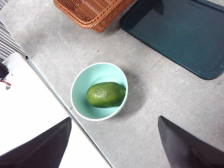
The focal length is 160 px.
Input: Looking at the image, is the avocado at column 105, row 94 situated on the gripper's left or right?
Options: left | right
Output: left
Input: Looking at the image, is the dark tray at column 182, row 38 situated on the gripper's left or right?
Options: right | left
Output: right
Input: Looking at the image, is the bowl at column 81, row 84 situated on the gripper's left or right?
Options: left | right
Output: left
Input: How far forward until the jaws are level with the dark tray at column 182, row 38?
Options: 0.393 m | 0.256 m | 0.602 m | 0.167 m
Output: 0.256 m
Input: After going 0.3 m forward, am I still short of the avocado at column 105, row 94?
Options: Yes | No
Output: No
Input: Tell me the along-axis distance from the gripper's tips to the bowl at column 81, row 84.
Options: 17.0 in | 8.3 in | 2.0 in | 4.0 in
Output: 8.3 in
